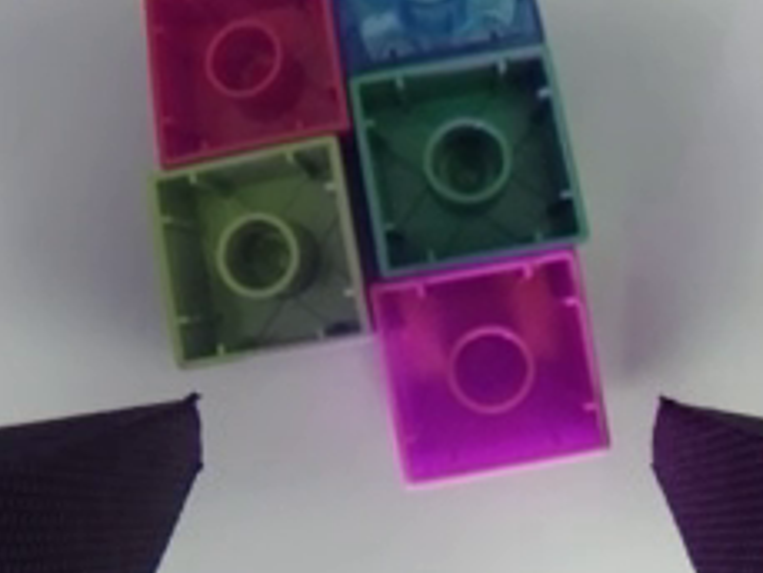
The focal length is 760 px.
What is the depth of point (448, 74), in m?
0.115
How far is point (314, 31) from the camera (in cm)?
12.2
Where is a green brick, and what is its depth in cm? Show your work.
Position in the image: (254, 231)
Endpoints: (240, 157), (275, 347)
Size in the image = sqrt((275 - 240)^2 + (347 - 157)^2) = 193 px
Physical size ≈ 3.0 cm
Depth = focal length * physical size / size in the image = 760 * 3.0 / 193 = 11.8 cm
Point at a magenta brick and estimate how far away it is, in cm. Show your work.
Position in the image: (484, 328)
Endpoints: (390, 385), (590, 347)
Size in the image = sqrt((590 - 390)^2 + (385 - 347)^2) = 204 px
Physical size ≈ 3.1 cm
Depth = focal length * physical size / size in the image = 760 * 3.1 / 204 = 11.5 cm
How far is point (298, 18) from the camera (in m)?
0.123
